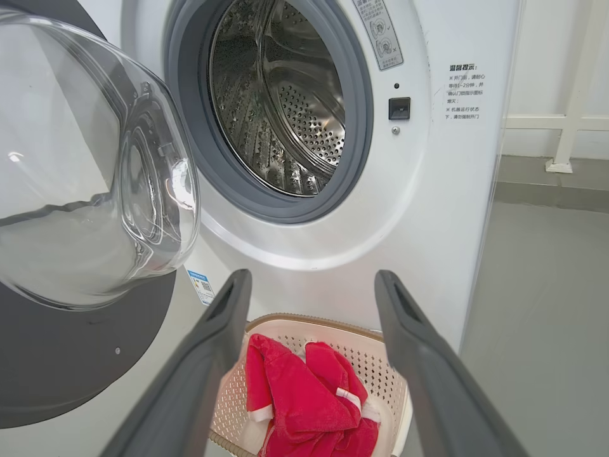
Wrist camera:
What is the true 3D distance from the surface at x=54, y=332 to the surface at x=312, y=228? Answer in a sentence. The direct distance between the surface at x=54, y=332 and the surface at x=312, y=228 works out to 33.3 cm.
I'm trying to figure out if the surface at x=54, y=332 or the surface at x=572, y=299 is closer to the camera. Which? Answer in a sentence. Of the surface at x=54, y=332 and the surface at x=572, y=299, the lower depth value goes to the surface at x=54, y=332.
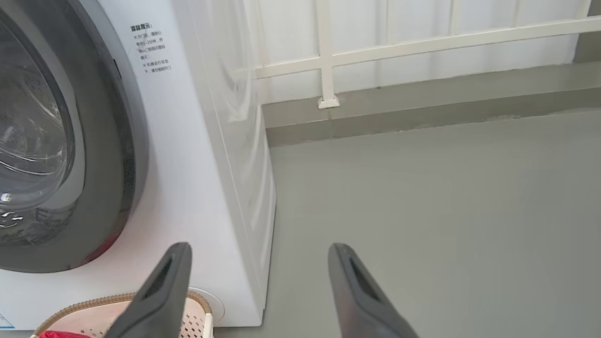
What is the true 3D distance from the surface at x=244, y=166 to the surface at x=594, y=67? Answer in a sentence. The direct distance between the surface at x=244, y=166 and the surface at x=594, y=67 works out to 132.1 cm.
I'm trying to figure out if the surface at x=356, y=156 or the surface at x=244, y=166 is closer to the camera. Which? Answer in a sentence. Of the surface at x=356, y=156 and the surface at x=244, y=166, the lower depth value goes to the surface at x=244, y=166.
